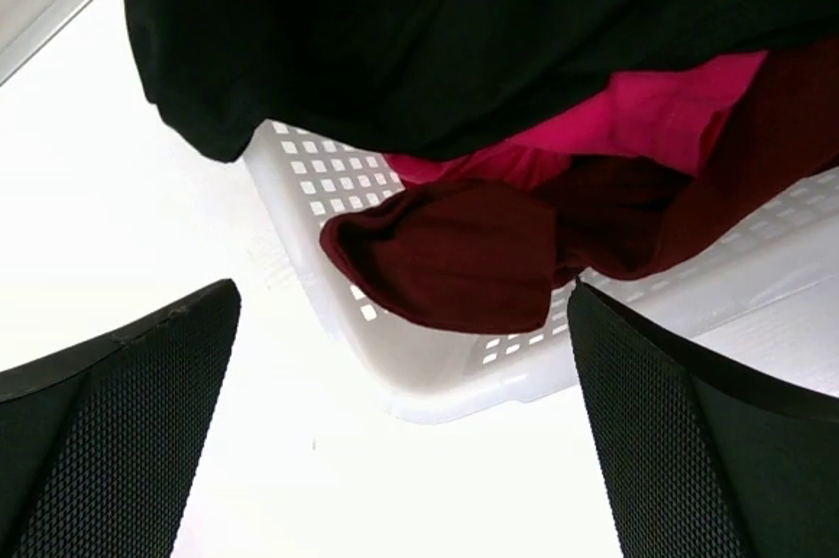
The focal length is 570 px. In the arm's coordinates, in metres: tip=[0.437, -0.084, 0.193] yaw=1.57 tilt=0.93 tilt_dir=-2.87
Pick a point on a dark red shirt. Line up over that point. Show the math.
Dark red shirt: pixel (476, 255)
Where the gripper would land: (480, 272)
Gap right in the picture ~ -0.002 m
Gap up in the picture ~ 0.007 m
Picture right, in the arm's axes = (cos(yaw), sin(yaw)) = (cos(1.57), sin(1.57)) = (0.001, 1.000)
Picture up, in the arm's axes = (-sin(yaw), cos(yaw)) = (-1.000, 0.001)
Move = gap right * picture right + gap up * picture up = -0.002 * (0.001, 1.000) + 0.007 * (-1.000, 0.001) = (-0.007, -0.002) m
New position = tip + move = (0.437, -0.084) + (-0.007, -0.002) = (0.430, -0.086) m
Distance to move = sqrt((-0.007)**2 + (-0.002)**2) = 0.007 m
Lined up to begin with (within 0.02 m)? 0.007 < 0.02, so yes
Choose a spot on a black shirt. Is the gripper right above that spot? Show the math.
Black shirt: pixel (498, 10)
Where the gripper would land: (480, 272)
Gap right in the picture ~ 0.000 m
Gap up in the picture ~ 0.116 m
Picture right, in the arm's axes = (cos(yaw), sin(yaw)) = (cos(1.57), sin(1.57)) = (0.001, 1.000)
Picture up, in the arm's axes = (-sin(yaw), cos(yaw)) = (-1.000, 0.001)
Move = gap right * picture right + gap up * picture up = 0.000 * (0.001, 1.000) + 0.116 * (-1.000, 0.001) = (-0.116, 0.000) m
New position = tip + move = (0.437, -0.084) + (-0.116, 0.000) = (0.321, -0.084) m
Distance to move = sqrt((-0.116)**2 + 0.000**2) = 0.116 m
Lined up (within 0.02 m)? 0.116 >= 0.02, so no
